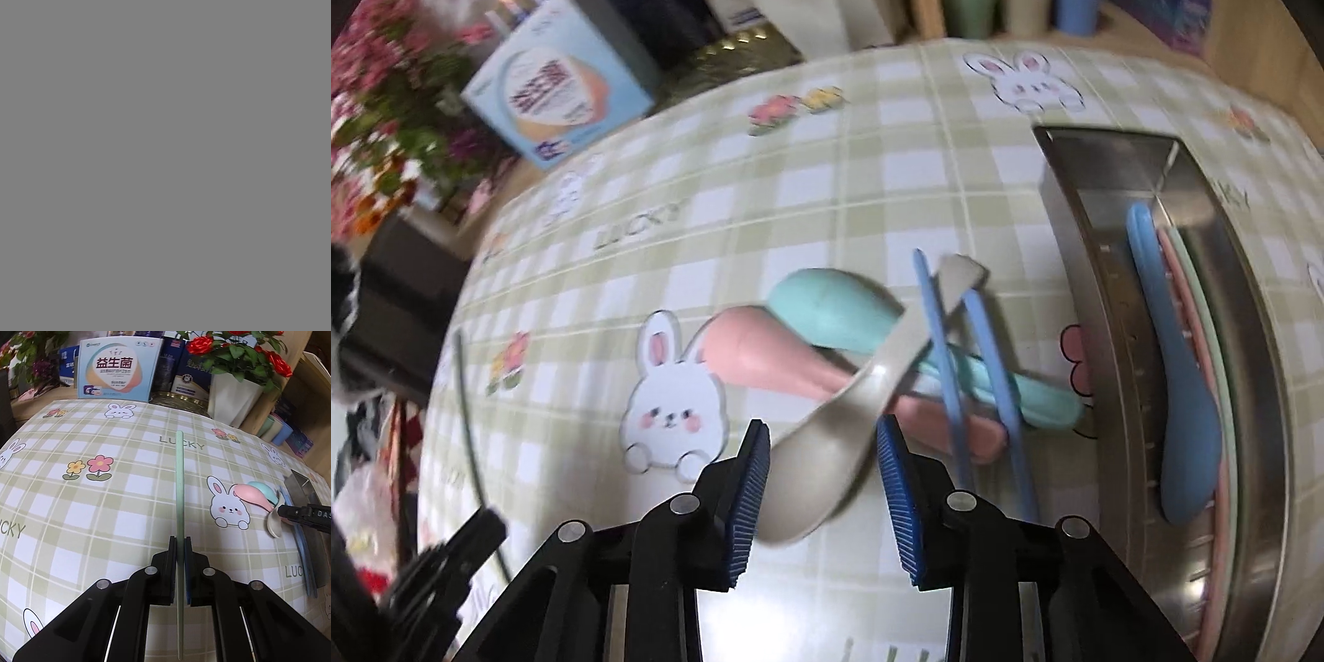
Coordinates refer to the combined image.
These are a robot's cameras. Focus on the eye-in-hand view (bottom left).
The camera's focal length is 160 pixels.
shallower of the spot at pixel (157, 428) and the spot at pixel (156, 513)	The spot at pixel (156, 513).
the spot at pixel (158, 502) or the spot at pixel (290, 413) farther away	The spot at pixel (290, 413).
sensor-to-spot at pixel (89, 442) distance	25.0 cm.
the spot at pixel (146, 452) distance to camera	25.7 cm.
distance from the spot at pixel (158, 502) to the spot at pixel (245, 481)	17.7 cm.
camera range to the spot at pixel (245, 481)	27.0 cm.
